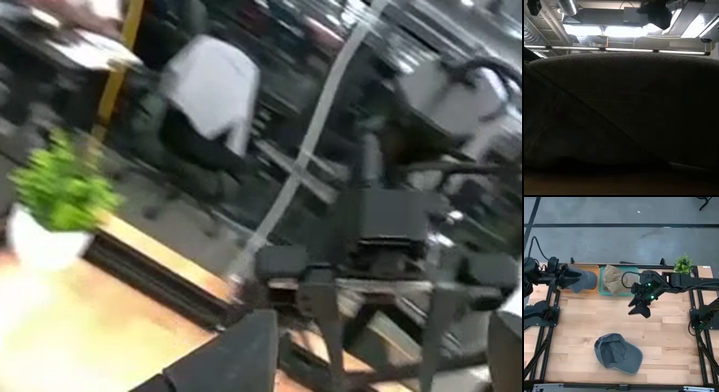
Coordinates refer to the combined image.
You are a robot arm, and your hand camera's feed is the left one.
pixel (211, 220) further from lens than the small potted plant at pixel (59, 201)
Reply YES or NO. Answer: YES.
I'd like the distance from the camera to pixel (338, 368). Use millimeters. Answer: About 374 mm.
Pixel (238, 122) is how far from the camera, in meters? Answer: About 3.536 m.
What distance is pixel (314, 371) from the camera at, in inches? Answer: About 32.8 in.
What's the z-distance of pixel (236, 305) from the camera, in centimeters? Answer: About 92.2 cm.
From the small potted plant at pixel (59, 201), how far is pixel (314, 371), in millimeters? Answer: About 457 mm.
